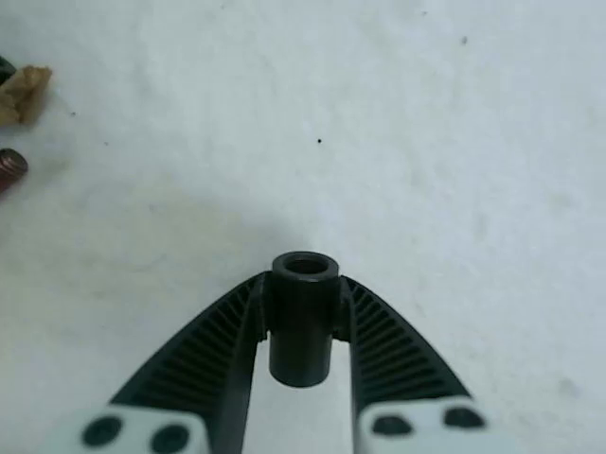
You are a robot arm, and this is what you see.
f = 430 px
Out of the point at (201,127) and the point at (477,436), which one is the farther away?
The point at (201,127).

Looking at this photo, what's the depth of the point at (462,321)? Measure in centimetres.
14.8 cm.

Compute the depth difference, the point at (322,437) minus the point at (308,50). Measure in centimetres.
3.3 cm.

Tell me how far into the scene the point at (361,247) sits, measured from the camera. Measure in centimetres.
14.1 cm.

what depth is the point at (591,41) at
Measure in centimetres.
12.7 cm.

